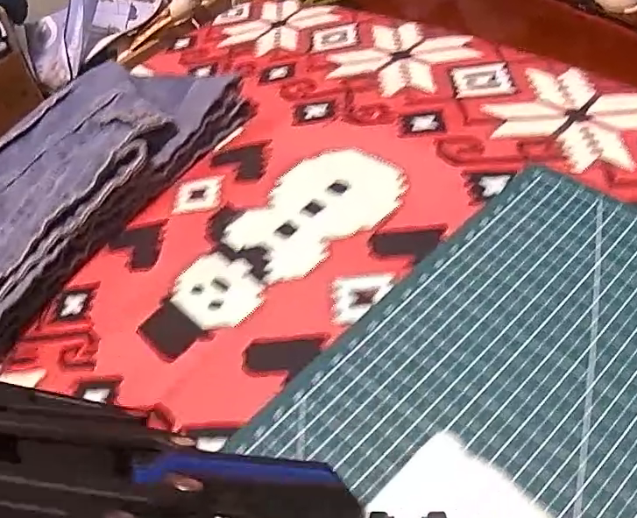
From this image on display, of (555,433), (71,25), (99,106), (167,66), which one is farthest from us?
(71,25)

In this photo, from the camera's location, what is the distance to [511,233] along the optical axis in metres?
0.273

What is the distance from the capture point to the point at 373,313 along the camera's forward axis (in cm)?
26.2

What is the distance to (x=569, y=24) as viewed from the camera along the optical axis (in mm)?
1422

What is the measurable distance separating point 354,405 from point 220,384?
0.197 ft

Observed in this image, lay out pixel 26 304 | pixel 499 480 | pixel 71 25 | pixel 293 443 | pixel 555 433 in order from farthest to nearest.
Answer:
pixel 71 25 → pixel 26 304 → pixel 293 443 → pixel 555 433 → pixel 499 480

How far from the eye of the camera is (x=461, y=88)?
368 millimetres

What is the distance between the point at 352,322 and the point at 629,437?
117 millimetres

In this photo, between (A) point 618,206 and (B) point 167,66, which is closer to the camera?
(A) point 618,206

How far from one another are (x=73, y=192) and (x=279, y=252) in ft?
0.422

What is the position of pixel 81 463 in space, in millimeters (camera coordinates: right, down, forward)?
(-73, 58, 180)

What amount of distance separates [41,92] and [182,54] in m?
1.064

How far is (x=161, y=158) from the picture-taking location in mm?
366

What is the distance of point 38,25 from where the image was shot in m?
1.376

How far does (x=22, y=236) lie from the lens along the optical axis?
1.084ft

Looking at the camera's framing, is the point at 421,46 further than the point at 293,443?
Yes

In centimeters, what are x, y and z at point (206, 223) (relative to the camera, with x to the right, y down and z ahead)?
(-5.8, -1.9, 33.6)

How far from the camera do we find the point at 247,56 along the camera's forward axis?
469 millimetres

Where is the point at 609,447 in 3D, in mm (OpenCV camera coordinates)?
(97, 61, 195)

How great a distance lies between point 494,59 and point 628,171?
0.430 feet

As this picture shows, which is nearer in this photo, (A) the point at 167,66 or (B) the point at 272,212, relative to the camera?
(B) the point at 272,212

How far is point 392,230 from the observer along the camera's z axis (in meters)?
0.297

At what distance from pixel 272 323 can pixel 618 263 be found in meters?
0.147
